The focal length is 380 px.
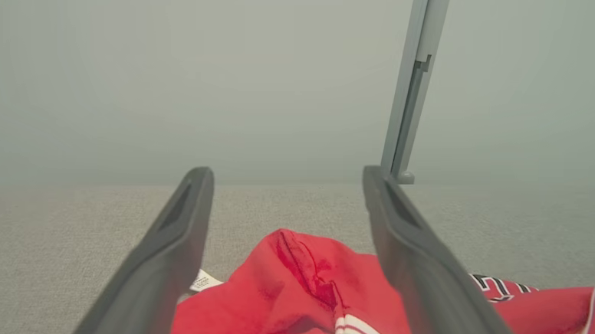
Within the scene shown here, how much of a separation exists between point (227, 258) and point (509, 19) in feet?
2.38

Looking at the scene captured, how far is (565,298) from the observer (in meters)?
0.28

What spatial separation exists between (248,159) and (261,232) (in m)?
0.39

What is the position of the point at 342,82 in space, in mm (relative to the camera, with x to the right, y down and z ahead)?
(88, -165, 728)

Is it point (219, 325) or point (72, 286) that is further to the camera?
point (72, 286)

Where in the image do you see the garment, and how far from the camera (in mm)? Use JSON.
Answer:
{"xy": [294, 288], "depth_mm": 264}

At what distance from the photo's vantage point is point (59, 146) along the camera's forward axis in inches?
26.72

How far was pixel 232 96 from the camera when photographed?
0.70 meters

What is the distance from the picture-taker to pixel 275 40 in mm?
670

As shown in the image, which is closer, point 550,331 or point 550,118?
point 550,331

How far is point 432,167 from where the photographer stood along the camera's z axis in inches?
34.25

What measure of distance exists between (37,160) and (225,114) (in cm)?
35.6

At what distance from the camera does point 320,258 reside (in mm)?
312

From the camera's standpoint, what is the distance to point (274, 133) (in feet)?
2.46

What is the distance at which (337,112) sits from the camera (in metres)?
0.76

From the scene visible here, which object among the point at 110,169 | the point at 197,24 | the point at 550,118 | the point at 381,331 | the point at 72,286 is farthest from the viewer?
the point at 550,118

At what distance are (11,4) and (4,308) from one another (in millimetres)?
512

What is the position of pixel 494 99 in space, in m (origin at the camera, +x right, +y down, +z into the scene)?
(0.428, -0.147, 0.809)
